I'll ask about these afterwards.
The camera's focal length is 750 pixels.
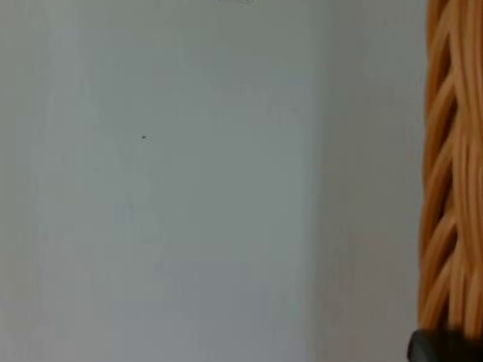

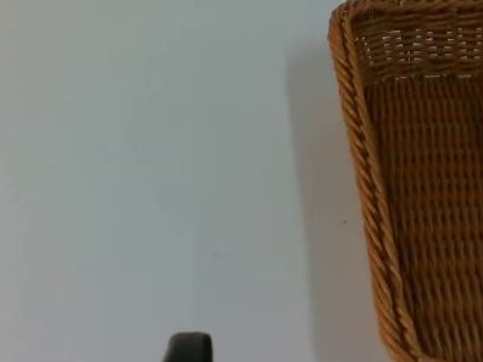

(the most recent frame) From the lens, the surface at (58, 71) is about 0.565m away.
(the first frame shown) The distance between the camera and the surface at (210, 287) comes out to 0.281m.
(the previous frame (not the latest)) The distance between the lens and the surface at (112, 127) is 0.248m.
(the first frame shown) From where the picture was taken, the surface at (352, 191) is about 0.300m away.
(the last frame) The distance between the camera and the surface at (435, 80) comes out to 0.556m.
